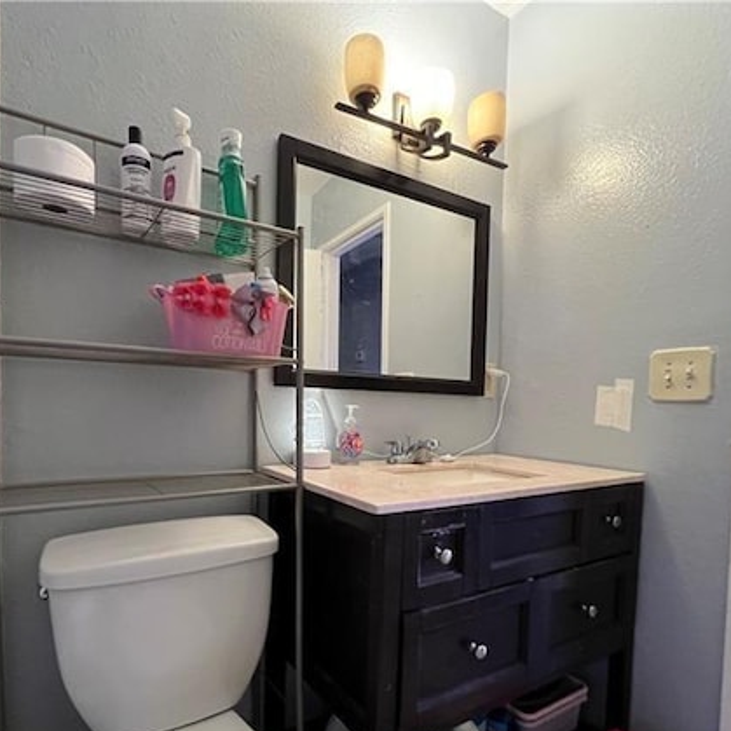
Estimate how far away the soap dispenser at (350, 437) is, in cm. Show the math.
Endpoints: (350, 404), (350, 463)
Actual span ≈ 16.4 cm
Apparent span = 463 - 404 = 59 px
Focal length ≈ 460 px
Depth = focal length · actual span / apparent span = 460 · 16.4 / 59 = 127.9 cm
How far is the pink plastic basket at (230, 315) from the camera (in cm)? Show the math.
Endpoints: (152, 291), (292, 300)
Actual span ≈ 26.8 cm
Apparent span = √((292 - 152)² + (300 - 291)²) = 140 px
Depth = focal length · actual span / apparent span = 460 · 26.8 / 140 = 88.1 cm
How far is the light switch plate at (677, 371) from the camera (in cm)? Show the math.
Endpoints: (648, 374), (713, 374)
Actual span ≈ 16.3 cm
Apparent span = 713 - 648 = 65 px
Depth = focal length · actual span / apparent span = 460 · 16.3 / 65 = 115.4 cm
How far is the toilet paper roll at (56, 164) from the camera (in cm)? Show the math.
Endpoints: (54, 136), (54, 213)
Actual span ≈ 13.3 cm
Apparent span = 213 - 136 = 77 px
Depth = focal length · actual span / apparent span = 460 · 13.3 / 77 = 79.5 cm
